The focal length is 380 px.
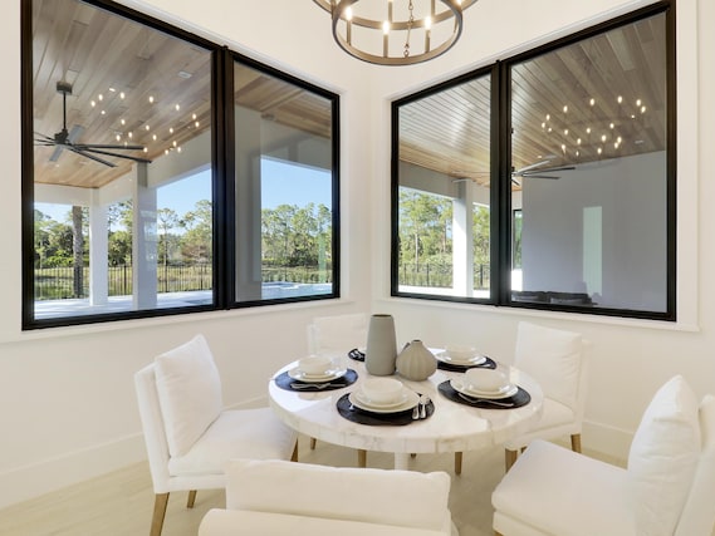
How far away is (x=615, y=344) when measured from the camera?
7.85 ft

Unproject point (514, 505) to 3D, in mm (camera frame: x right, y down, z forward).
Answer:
(531, 800, 1256)

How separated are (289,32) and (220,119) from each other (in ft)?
3.37

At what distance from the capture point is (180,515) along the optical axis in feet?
6.21

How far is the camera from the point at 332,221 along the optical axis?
12.2ft

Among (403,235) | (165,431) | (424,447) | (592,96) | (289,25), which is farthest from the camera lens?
(403,235)

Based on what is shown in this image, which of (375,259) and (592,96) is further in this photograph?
(375,259)

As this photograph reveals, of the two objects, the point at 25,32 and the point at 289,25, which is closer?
the point at 25,32

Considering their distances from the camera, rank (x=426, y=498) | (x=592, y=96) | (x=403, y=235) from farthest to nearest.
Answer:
(x=403, y=235) → (x=592, y=96) → (x=426, y=498)

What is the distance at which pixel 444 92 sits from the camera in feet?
11.4

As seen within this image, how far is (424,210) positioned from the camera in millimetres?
3692

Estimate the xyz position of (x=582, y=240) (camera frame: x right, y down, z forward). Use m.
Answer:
(1.65, -0.20, 2.71)

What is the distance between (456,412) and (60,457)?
7.29ft

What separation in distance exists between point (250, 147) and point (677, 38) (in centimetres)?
294

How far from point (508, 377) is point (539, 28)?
2.53 metres

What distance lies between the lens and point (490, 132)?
308 cm

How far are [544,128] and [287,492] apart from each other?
9.98ft

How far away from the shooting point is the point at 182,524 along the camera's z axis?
1.83 metres

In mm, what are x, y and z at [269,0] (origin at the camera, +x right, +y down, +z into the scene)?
(-700, -2143, 3057)

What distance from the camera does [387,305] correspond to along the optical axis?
3.80 m

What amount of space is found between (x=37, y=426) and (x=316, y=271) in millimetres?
2184

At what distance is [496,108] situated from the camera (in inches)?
118

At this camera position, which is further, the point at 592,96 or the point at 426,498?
the point at 592,96
